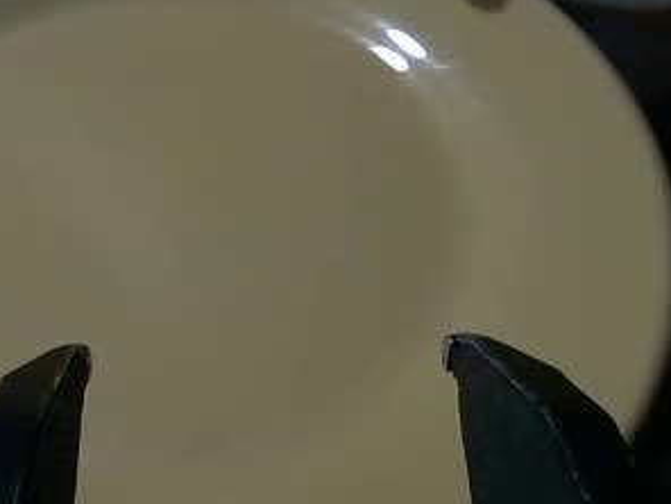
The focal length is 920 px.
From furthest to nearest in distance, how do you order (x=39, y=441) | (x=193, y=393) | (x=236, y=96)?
(x=236, y=96) → (x=193, y=393) → (x=39, y=441)

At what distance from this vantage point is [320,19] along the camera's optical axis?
0.815ft

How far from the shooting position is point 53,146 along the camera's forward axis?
8.47 inches

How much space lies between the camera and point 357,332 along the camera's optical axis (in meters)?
0.189

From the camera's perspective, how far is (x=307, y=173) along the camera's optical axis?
21.8 cm

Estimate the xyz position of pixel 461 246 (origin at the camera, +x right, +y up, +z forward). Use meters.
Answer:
(0.026, 0.002, 0.206)

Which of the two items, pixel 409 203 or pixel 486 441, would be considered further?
pixel 409 203

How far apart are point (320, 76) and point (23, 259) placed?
0.298 ft

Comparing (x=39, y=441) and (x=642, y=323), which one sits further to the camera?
(x=642, y=323)

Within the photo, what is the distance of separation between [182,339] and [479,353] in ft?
0.300

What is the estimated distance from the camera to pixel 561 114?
219mm

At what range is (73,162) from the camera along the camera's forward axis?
0.212 m

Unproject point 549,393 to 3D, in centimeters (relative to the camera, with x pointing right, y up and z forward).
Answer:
(2.0, -1.4, 9.3)

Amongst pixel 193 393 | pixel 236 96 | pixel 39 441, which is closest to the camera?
pixel 39 441

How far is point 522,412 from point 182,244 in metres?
0.120

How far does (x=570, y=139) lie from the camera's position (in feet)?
0.703

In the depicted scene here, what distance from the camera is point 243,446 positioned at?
0.551 ft

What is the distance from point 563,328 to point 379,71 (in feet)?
0.289

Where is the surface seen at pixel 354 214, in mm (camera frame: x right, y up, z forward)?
(4, 9, 212)

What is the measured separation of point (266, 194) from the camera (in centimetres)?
21.3

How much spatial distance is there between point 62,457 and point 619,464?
5.2cm

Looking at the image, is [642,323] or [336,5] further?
[336,5]

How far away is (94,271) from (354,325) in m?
0.056
